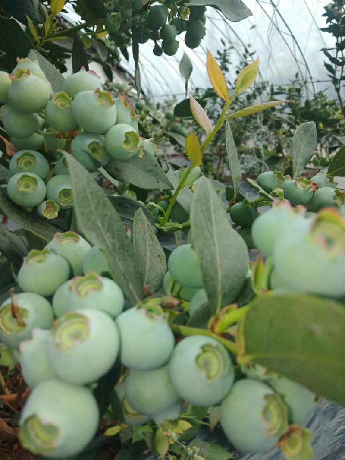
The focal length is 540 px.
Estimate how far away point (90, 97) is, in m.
0.165
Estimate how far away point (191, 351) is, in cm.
11.3
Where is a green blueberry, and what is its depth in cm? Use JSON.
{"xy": [82, 346], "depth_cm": 10.7}
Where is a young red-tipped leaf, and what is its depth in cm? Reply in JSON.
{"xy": [216, 77], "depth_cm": 20.0}
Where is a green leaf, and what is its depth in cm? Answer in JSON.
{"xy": [104, 229], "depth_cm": 12.7}
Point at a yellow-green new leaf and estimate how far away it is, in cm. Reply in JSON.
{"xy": [256, 108], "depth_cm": 20.7}
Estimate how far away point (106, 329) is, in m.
0.111
